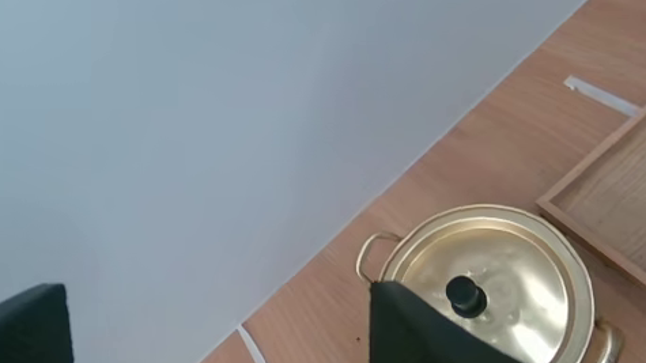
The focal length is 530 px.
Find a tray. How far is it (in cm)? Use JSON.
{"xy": [629, 201], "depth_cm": 44.6}
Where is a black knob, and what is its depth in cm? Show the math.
Location: (465, 295)
Endpoints: (449, 282), (481, 313)
Apparent size = √((481 − 449)² + (313 − 282)²) = 45 px
Real size ≈ 3.4 cm
Distance = focal length × real size ÷ apparent size = 530 × 3.4 ÷ 45 = 40.0 cm
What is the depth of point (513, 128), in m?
0.554
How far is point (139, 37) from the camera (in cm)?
38.8
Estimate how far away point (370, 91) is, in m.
0.519
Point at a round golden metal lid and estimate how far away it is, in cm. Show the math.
Location: (514, 276)
Endpoints: (421, 225), (591, 327)
Apparent size = √((591 − 421)² + (327 − 225)²) = 198 px
Real size ≈ 15.3 cm
Distance = focal length × real size ÷ apparent size = 530 × 15.3 ÷ 198 = 41.0 cm
